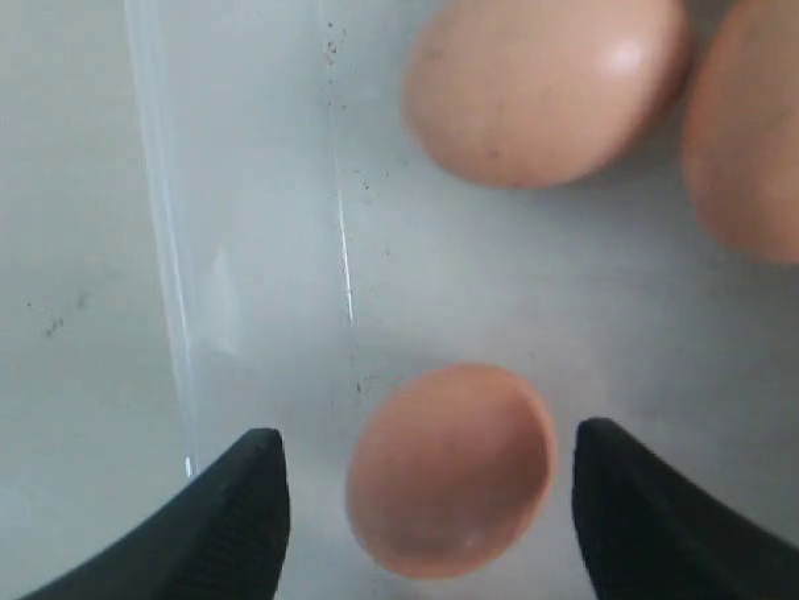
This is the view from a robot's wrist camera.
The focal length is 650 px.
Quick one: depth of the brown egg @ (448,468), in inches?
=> approximately 5.3in
